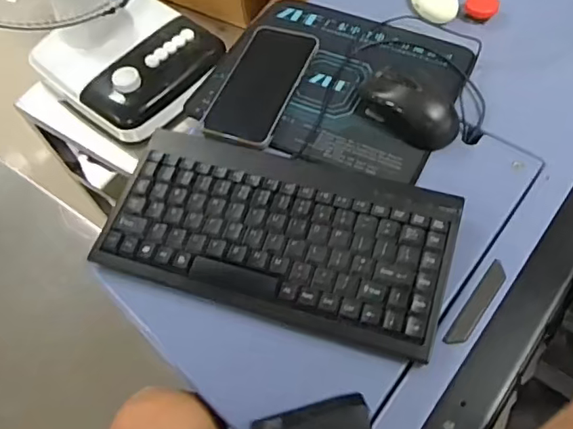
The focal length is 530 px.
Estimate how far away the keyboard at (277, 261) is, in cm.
45.5
